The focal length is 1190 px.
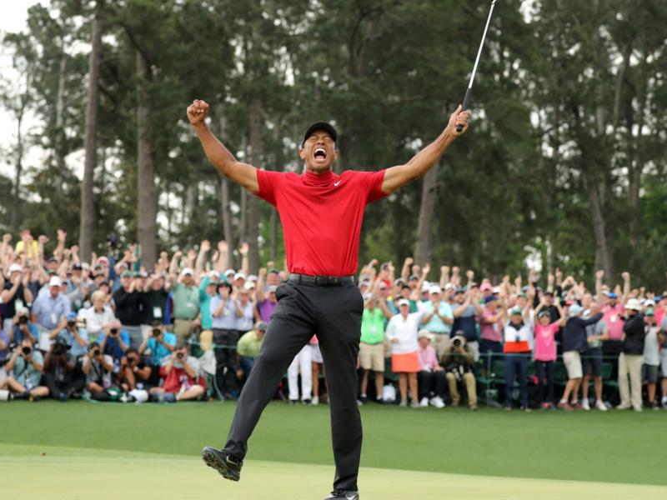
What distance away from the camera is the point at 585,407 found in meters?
22.0

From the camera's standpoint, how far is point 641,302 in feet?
75.9

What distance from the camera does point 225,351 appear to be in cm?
2057

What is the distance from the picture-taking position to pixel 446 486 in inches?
342

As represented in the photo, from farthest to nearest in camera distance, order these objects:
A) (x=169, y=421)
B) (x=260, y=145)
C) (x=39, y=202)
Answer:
(x=39, y=202) → (x=260, y=145) → (x=169, y=421)

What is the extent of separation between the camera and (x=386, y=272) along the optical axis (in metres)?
23.2

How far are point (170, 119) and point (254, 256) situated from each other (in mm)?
7389

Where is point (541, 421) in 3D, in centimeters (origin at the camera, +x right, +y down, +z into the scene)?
(340, 280, 1940)

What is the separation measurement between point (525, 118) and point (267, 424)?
87.0 feet

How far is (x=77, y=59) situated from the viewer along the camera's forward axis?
4383 cm

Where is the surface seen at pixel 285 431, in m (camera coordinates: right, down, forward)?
(-0.67, 2.53, 16.52)

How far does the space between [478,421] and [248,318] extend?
15.1 feet

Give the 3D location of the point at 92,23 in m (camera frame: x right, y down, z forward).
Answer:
(-8.16, -7.65, 39.97)

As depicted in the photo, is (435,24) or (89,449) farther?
(435,24)

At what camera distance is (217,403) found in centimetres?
1970

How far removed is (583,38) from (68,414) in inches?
1344

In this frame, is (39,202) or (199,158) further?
(39,202)

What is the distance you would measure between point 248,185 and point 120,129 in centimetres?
3293

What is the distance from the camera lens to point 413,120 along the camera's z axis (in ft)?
143

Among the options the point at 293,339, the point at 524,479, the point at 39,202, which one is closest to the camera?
the point at 293,339

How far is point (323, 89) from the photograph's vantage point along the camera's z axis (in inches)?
1574

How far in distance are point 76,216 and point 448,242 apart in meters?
15.9

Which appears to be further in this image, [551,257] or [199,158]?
[551,257]
